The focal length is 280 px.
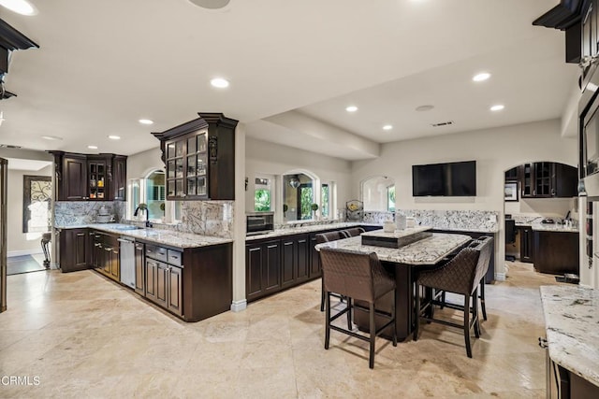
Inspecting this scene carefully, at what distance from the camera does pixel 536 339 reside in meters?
2.82

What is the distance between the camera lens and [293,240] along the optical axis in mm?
4520

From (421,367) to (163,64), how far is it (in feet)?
10.5

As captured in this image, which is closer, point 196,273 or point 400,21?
point 400,21

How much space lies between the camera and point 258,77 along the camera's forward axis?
234cm

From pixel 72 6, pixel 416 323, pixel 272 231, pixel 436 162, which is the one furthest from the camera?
pixel 436 162

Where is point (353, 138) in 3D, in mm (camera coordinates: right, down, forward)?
(1014, -1146, 5363)

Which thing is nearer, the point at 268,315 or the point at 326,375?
the point at 326,375

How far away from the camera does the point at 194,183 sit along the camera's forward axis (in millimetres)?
3809

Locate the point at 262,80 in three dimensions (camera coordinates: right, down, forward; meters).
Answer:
(-0.31, -1.01, 2.42)

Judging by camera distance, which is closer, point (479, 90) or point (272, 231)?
point (479, 90)

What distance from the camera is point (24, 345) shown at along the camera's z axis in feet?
9.18

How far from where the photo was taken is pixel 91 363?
248cm

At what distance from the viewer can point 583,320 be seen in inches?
46.2

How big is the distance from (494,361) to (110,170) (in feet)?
24.2

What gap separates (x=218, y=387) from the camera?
7.09 feet

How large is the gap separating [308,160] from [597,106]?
15.4ft

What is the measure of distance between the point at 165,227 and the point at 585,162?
5.35 metres

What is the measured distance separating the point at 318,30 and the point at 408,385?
8.44 feet

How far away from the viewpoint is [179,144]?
4.05 m

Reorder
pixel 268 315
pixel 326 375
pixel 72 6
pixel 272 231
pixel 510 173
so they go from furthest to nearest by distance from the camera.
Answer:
pixel 510 173 → pixel 272 231 → pixel 268 315 → pixel 326 375 → pixel 72 6

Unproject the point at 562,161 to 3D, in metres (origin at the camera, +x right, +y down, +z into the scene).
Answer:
(4.17, -0.61, 4.50)

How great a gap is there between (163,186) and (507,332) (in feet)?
20.2
